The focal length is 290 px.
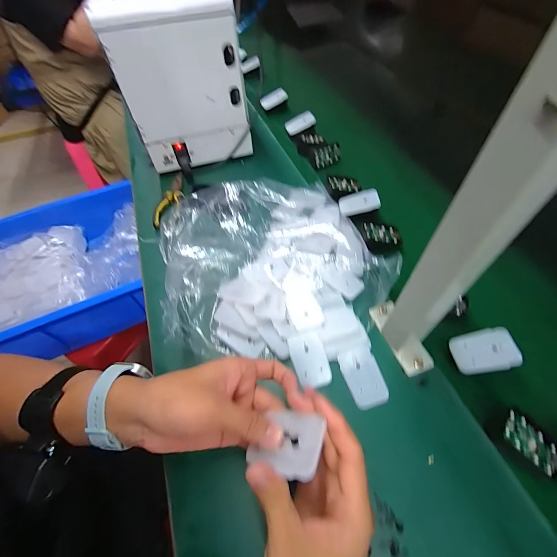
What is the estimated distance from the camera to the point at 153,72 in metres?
0.489

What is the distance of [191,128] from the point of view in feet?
1.885

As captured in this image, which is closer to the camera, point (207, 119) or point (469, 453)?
point (469, 453)

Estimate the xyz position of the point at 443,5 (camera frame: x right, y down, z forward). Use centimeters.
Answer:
(84.1, -139.2, 148.9)

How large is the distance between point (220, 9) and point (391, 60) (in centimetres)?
187.3

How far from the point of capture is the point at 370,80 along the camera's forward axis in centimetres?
201.2

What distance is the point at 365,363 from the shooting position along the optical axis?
0.377 meters

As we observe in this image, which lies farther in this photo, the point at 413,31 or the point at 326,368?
the point at 413,31

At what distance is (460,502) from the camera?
0.989ft

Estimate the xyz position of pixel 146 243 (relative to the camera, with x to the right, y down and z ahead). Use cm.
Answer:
(-23.4, -6.3, 51.8)

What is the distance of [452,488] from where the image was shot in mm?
309

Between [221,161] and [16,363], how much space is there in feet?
1.655

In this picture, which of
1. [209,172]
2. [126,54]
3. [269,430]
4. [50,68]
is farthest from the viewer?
[50,68]

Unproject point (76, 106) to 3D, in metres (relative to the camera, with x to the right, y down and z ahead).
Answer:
(-0.785, -0.669, 1.132)

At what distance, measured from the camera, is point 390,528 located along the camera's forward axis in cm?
28.8

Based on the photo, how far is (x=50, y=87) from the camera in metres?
1.083

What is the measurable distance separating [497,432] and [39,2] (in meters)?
1.534

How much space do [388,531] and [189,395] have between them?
245 millimetres

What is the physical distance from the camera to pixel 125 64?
1.539ft

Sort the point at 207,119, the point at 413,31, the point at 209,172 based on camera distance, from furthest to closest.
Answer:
the point at 413,31
the point at 209,172
the point at 207,119

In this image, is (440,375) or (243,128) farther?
(243,128)

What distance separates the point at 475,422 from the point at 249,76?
1086 millimetres

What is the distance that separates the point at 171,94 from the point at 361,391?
577 mm
